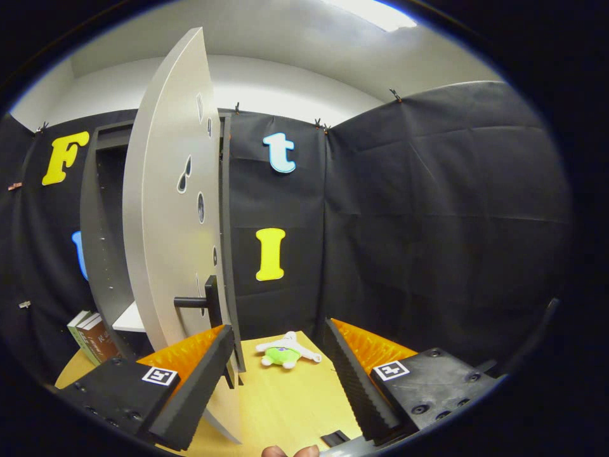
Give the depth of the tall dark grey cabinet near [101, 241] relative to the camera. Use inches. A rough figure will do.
Its depth is about 14 in.
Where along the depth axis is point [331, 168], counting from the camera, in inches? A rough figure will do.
I'd estimate 46 in.
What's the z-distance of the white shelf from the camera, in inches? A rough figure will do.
The camera is 15 in from the white shelf.
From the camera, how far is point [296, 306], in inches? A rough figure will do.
That's 43 in.
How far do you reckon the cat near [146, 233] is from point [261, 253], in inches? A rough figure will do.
I can't answer that: there isn't a cat in the photo.
